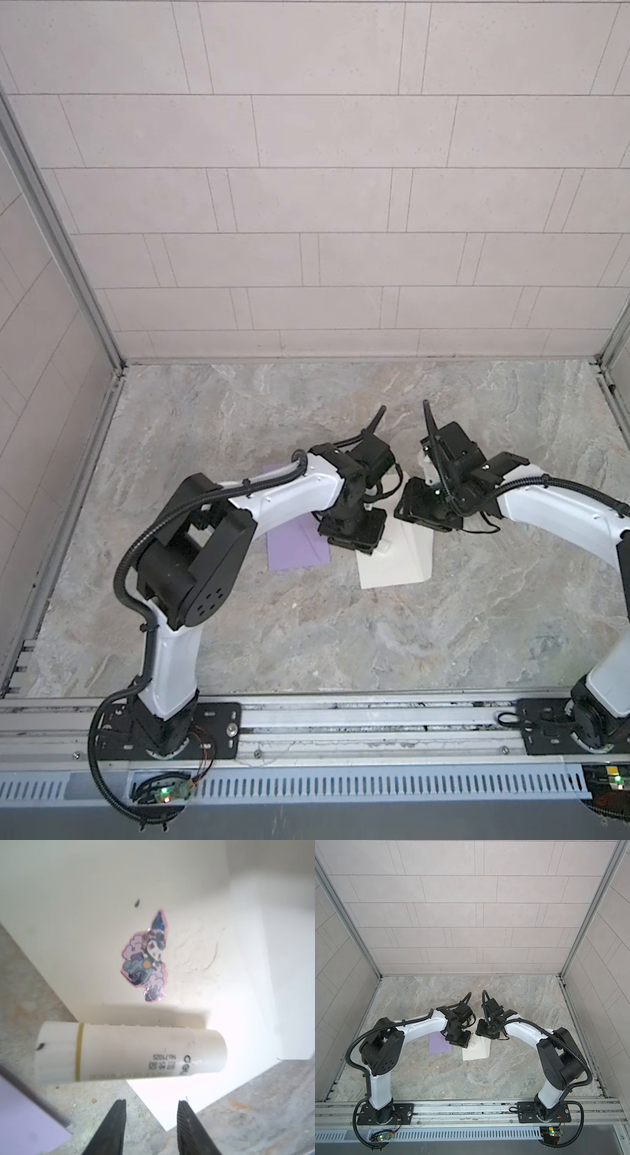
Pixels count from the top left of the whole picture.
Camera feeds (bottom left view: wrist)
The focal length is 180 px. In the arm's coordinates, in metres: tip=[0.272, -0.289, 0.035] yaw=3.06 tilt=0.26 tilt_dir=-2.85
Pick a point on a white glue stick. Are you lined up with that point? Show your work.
White glue stick: at (126, 1055)
Where the gripper would land: (141, 1077)
Offset right in the picture ~ -0.011 m
Offset up in the picture ~ 0.034 m
Picture right, in the arm's axes = (cos(yaw), sin(yaw)) = (cos(3.06), sin(3.06)) = (-0.997, 0.082)
Picture up, in the arm's axes = (-sin(yaw), cos(yaw)) = (-0.082, -0.997)
Move = offset right * picture right + offset up * picture up = -0.011 * (-0.997, 0.082) + 0.034 * (-0.082, -0.997) = (0.008, -0.035) m
Target = tip + move = (0.272, -0.289) + (0.008, -0.035) = (0.280, -0.324) m
Distance to move = sqrt(0.008**2 + (-0.035)**2) = 0.036 m
Lined up (within 0.02 m)? 0.036 >= 0.02, so no
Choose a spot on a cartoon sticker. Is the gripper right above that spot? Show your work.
Cartoon sticker: at (148, 957)
Where the gripper would land: (141, 1077)
Offset right in the picture ~ 0.004 m
Offset up in the picture ~ 0.072 m
Picture right, in the arm's axes = (cos(yaw), sin(yaw)) = (cos(3.06), sin(3.06)) = (-0.997, 0.082)
Picture up, in the arm's axes = (-sin(yaw), cos(yaw)) = (-0.082, -0.997)
Move = offset right * picture right + offset up * picture up = 0.004 * (-0.997, 0.082) + 0.072 * (-0.082, -0.997) = (-0.010, -0.071) m
Target = tip + move = (0.272, -0.289) + (-0.010, -0.071) = (0.262, -0.360) m
Distance to move = sqrt((-0.010)**2 + (-0.071)**2) = 0.072 m
Lined up (within 0.02 m)? 0.072 >= 0.02, so no
